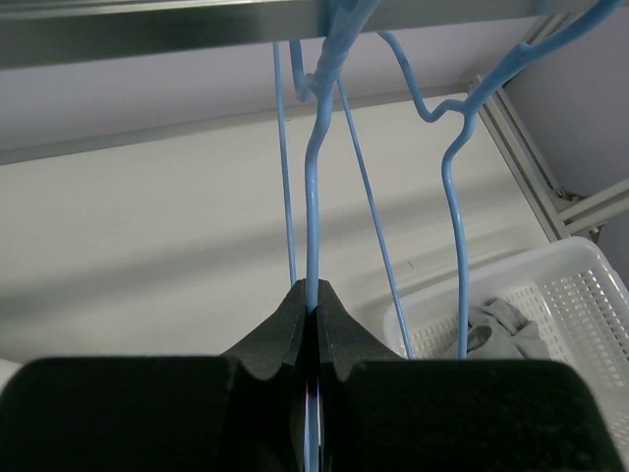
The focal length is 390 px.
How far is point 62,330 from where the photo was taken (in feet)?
1.552

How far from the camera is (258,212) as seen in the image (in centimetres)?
57.4

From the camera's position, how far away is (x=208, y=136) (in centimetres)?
60.2

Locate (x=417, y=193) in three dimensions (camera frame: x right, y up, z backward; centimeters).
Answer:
(16.6, 8.1, -63.7)

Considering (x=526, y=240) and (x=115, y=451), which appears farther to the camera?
(x=526, y=240)

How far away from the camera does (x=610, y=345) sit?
1.759ft

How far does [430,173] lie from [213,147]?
36.0 cm

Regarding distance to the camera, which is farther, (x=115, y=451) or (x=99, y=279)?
(x=99, y=279)

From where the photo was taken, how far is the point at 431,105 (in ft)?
2.330

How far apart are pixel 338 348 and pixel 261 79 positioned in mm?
572

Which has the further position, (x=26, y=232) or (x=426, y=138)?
(x=426, y=138)

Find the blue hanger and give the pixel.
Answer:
[313, 188]

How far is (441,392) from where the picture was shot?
0.105ft

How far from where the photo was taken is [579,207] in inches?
23.02

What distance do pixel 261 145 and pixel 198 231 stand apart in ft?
0.572

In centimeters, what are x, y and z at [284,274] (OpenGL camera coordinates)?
(-4.6, -4.6, -54.9)

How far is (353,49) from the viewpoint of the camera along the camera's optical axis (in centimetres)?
58.1

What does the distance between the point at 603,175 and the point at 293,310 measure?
71.1cm
